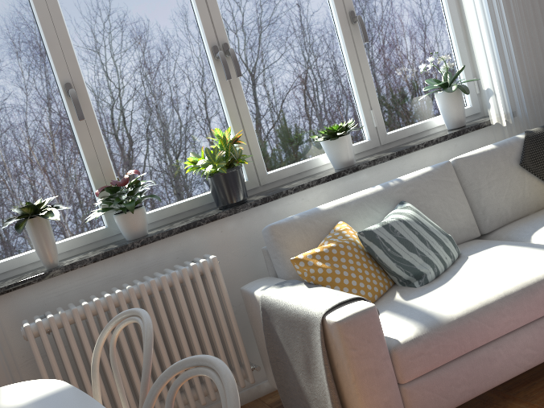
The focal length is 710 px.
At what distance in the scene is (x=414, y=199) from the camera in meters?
3.39

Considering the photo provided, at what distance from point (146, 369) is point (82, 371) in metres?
1.36

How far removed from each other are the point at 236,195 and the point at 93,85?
860 millimetres

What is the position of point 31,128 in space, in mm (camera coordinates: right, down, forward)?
(-1115, -350, 3321)

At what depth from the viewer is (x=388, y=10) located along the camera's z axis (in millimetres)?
4057

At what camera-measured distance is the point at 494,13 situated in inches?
155

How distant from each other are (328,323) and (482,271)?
2.67ft

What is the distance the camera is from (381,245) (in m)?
2.99

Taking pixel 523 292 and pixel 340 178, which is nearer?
pixel 523 292

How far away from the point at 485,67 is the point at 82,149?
2187 mm

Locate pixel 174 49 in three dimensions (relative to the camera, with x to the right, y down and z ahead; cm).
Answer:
(-49, -77, 358)

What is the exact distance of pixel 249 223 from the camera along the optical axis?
11.4 feet

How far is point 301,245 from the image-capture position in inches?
125

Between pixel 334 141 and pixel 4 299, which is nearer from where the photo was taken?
pixel 4 299

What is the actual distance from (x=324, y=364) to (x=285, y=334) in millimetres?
358

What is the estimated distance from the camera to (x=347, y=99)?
3964 mm

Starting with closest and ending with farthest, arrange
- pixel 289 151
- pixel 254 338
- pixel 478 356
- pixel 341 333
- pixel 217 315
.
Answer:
1. pixel 341 333
2. pixel 478 356
3. pixel 217 315
4. pixel 254 338
5. pixel 289 151

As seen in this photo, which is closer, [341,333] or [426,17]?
[341,333]

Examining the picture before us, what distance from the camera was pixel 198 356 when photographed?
1.37 m

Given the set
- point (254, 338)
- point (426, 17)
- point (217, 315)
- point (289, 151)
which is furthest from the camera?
point (426, 17)

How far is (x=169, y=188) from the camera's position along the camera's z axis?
358 cm

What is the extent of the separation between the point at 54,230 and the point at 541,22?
2.87 meters

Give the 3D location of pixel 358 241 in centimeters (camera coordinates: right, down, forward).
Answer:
(37, 16, 308)
